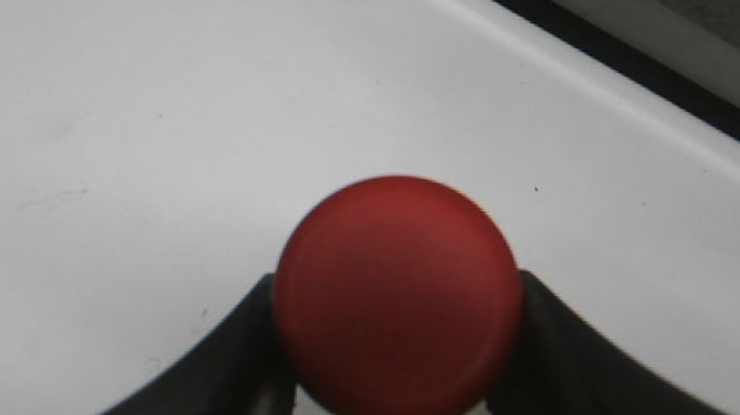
The red button at x=396, y=283 is at a depth of four inches.
